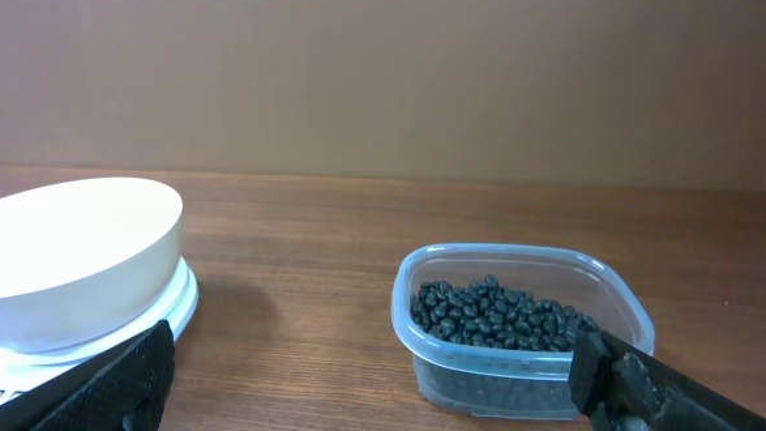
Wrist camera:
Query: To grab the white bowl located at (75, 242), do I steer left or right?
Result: left
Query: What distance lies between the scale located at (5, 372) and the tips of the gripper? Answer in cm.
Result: 32.5
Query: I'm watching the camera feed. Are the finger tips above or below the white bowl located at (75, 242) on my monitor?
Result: below
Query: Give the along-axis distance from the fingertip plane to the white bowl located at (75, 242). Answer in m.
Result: 0.241
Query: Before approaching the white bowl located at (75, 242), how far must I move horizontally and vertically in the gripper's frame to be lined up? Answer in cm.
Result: 26.6 left / 11.7 down
